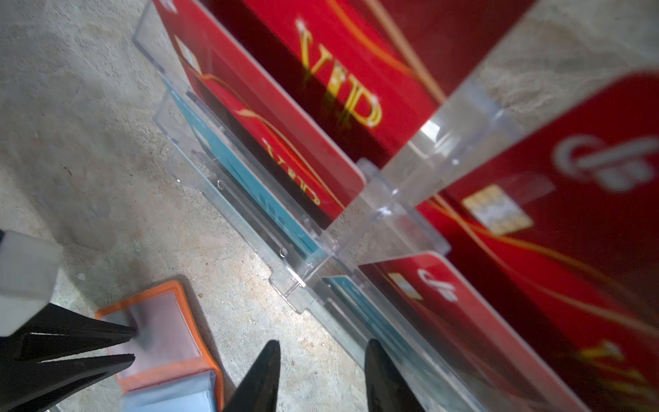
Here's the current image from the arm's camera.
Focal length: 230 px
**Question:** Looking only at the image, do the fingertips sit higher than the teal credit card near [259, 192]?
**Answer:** No.

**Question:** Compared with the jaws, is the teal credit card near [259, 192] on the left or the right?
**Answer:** Left, I think.

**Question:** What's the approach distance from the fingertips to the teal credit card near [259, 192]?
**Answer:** Estimated 31 millimetres.

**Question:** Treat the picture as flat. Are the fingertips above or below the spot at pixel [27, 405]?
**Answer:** In the picture, the fingertips are above the spot at pixel [27, 405].

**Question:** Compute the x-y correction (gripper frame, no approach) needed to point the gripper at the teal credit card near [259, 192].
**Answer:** The gripper should go 24 millimetres to the left and 54 millimetres up.

